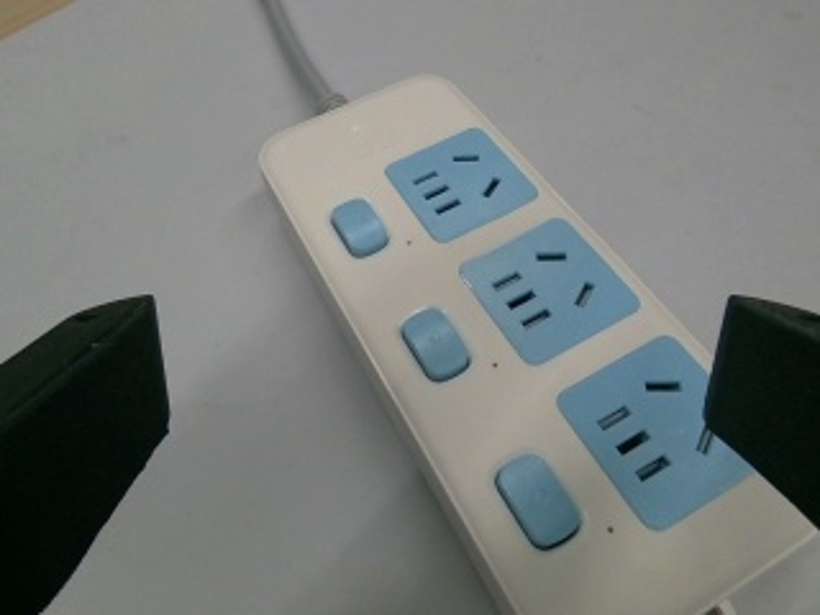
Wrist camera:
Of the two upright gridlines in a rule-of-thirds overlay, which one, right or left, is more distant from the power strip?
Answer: left
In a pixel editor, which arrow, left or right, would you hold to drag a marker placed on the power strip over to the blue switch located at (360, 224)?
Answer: left
